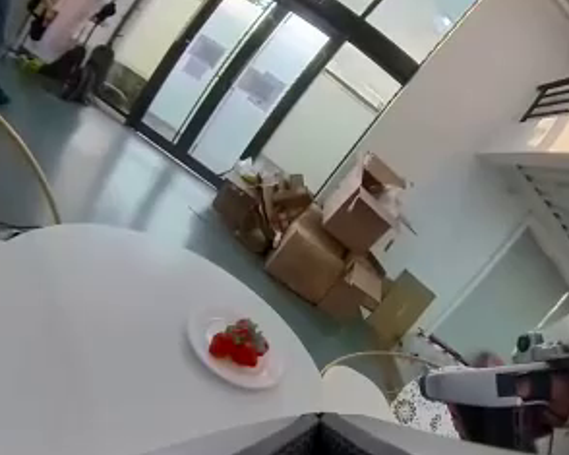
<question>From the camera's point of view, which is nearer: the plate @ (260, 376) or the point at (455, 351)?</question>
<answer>plate @ (260, 376)</answer>
